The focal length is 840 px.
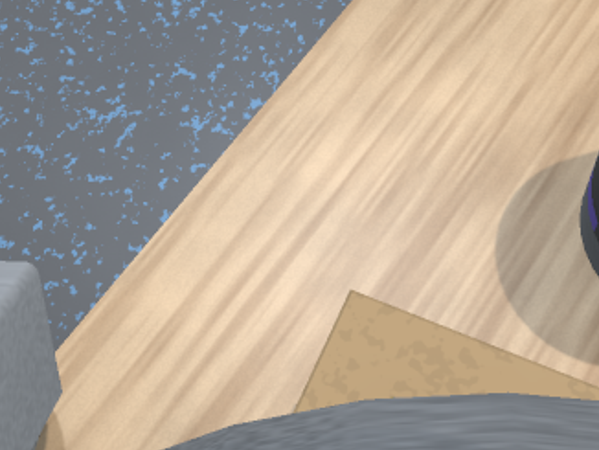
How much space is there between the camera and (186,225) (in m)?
0.268

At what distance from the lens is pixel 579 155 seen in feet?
0.848

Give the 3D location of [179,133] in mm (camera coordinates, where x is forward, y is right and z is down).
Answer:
(285, -40, -31)

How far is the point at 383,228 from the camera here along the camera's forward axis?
258 mm

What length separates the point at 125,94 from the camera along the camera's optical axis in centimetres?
29.5

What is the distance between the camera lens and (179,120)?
0.288 m

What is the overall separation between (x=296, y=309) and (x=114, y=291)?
56 mm

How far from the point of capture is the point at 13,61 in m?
0.307

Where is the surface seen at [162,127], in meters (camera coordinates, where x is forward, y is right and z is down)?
(0.287, -0.046, -0.033)

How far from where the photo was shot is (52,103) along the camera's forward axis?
29.7cm

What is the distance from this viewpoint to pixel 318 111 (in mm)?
278

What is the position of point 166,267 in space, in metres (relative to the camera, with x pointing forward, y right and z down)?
(0.262, -0.041, 0.013)

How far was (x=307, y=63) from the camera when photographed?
0.287 m
